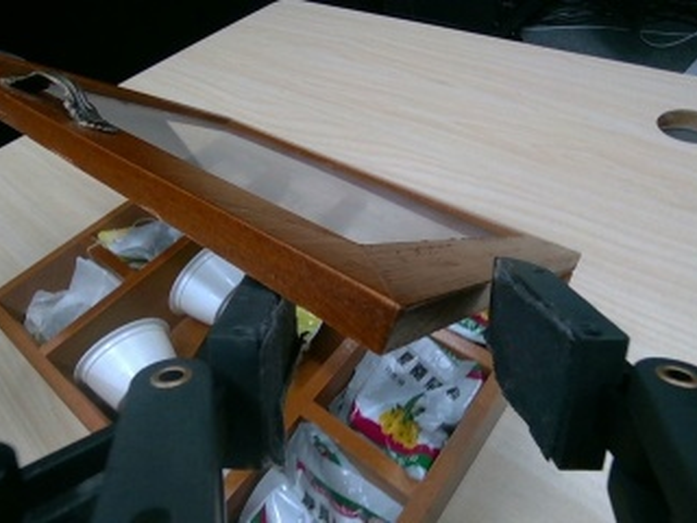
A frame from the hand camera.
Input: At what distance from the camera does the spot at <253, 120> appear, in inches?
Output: Looks like 18.1 in.
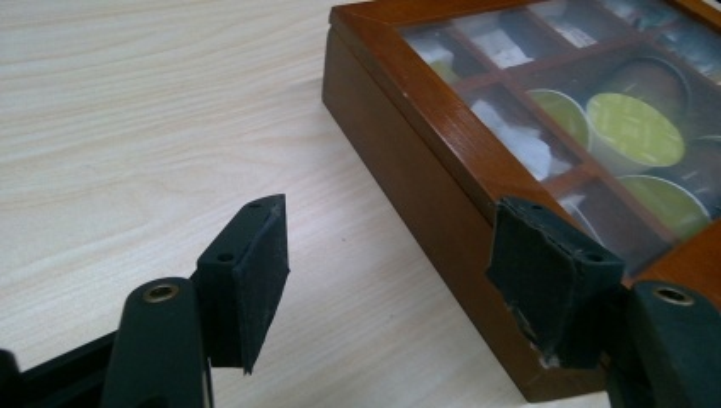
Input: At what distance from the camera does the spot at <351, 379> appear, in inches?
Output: Looks like 5.7 in.
